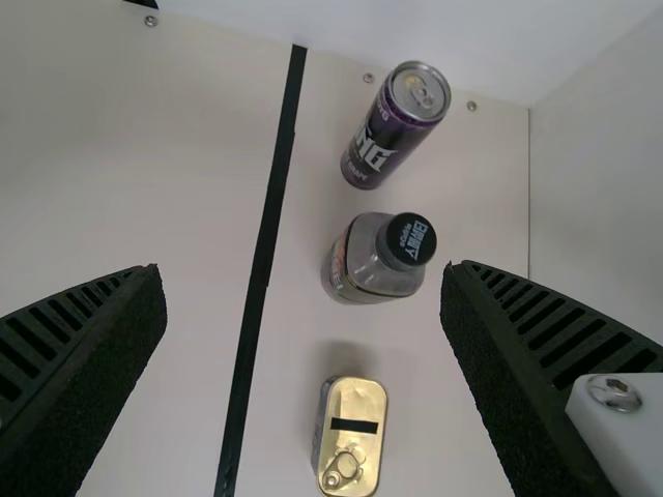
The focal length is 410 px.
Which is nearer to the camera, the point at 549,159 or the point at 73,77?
the point at 73,77

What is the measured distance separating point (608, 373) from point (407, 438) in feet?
1.26

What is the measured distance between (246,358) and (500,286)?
335mm

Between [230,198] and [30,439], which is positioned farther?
[230,198]

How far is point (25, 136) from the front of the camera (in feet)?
1.29

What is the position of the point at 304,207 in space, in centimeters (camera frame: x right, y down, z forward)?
(-3.0, -4.4, 44.1)

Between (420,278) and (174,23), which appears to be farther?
(174,23)

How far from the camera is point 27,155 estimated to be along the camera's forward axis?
1.280ft

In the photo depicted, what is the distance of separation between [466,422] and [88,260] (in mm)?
413

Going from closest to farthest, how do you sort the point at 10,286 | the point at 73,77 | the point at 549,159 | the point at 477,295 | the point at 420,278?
the point at 477,295, the point at 420,278, the point at 10,286, the point at 73,77, the point at 549,159

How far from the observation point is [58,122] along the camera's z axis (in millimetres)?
404

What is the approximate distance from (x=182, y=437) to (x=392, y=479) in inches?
8.05

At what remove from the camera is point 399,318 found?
0.44 meters

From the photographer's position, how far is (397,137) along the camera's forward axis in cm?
34.4

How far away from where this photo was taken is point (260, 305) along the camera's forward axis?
1.336 feet

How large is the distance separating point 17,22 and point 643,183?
2.085ft

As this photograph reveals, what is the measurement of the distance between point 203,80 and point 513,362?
46.3 cm

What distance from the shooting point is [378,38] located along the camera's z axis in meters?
0.46

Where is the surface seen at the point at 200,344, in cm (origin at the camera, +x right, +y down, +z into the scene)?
(-12.5, 9.2, 38.6)

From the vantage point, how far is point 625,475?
0.05m

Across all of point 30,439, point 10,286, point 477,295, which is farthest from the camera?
point 10,286

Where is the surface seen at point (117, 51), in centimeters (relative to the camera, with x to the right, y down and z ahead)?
(-23.2, -21.3, 43.5)

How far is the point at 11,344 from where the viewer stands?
0.248 feet
